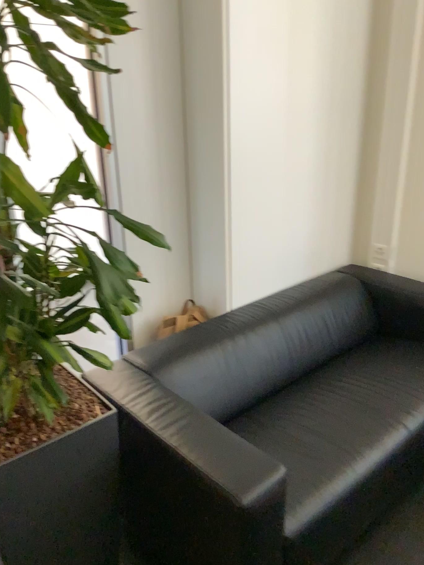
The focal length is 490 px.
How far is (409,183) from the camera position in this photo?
2523 millimetres

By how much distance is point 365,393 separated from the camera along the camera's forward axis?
202 centimetres

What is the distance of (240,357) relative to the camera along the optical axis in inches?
81.9

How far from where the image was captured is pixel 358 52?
2614mm

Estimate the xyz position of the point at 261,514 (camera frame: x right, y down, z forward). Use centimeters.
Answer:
(13, 62, 133)

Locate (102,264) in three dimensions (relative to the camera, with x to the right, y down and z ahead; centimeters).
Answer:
(-28, -4, 123)

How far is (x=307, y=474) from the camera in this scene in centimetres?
161

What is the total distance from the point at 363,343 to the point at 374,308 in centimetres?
23

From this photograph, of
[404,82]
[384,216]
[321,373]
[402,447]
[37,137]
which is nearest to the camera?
[402,447]

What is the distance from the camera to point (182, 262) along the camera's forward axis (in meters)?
2.40

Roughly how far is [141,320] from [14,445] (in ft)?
3.57

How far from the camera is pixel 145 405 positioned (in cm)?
161

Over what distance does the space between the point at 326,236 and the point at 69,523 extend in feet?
6.57

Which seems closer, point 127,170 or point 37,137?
point 127,170

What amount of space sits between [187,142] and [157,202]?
302mm

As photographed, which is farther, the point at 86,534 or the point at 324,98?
the point at 324,98

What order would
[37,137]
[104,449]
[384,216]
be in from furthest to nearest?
[37,137], [384,216], [104,449]

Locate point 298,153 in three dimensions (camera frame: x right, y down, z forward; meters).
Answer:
(0.44, -0.65, 2.46)

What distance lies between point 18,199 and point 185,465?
85cm

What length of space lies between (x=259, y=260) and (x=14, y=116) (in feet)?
5.66

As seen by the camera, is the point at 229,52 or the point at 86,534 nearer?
the point at 86,534

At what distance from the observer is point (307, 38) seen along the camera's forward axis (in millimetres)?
2295

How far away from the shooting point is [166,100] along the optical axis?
213cm
